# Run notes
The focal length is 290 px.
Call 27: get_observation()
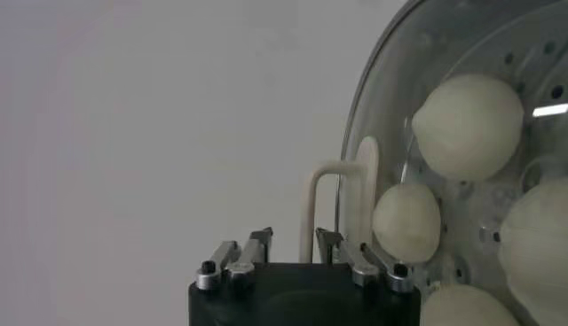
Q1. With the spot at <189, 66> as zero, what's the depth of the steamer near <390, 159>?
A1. -192 millimeters.

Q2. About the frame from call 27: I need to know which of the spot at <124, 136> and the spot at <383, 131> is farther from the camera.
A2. The spot at <124, 136>.

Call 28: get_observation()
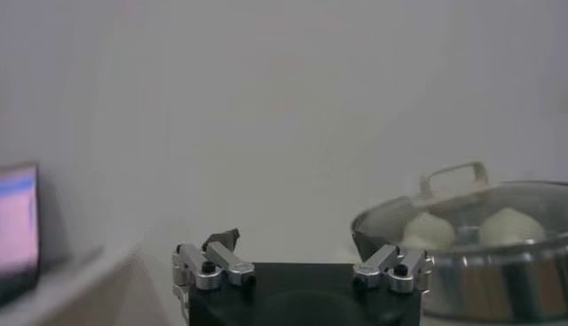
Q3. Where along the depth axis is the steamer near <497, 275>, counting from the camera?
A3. 263 millimeters.

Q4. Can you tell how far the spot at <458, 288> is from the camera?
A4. 281 millimeters.

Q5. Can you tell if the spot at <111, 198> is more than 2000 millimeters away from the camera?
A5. No.

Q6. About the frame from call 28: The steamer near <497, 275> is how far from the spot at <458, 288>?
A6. 36 millimeters.

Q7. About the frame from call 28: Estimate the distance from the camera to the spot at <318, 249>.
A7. 708 millimeters.

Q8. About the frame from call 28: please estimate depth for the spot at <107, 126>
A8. 704 millimeters.

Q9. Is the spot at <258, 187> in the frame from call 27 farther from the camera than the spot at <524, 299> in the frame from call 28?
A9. Yes.

